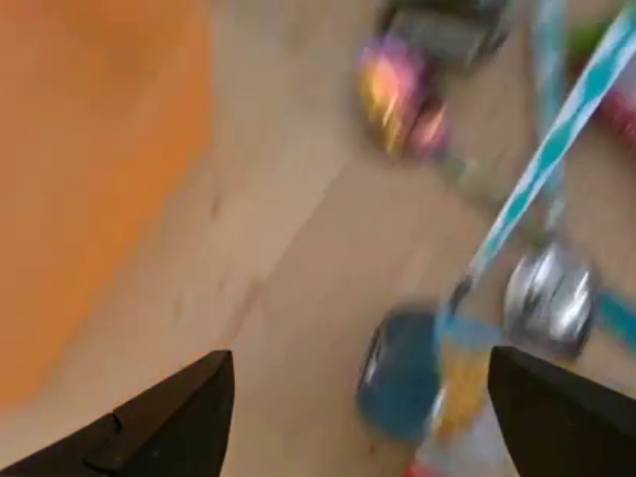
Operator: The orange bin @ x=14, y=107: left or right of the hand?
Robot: left
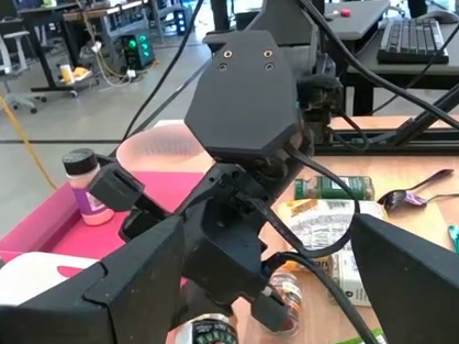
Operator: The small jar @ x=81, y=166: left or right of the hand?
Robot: left
